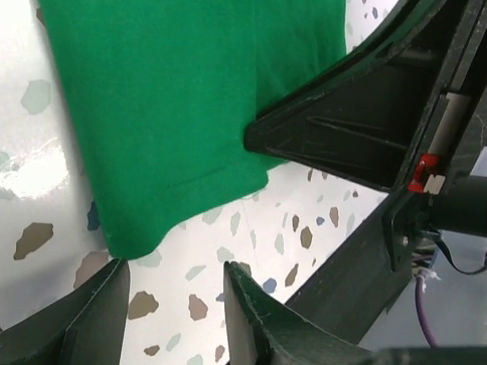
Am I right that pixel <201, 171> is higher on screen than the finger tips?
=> Yes.
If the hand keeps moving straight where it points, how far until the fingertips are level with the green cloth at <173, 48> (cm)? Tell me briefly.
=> The gripper's remaining advance to be level with the green cloth at <173, 48> is 9.0 cm.
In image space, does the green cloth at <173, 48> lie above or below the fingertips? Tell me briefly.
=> The green cloth at <173, 48> appears above the fingertips in the picture.
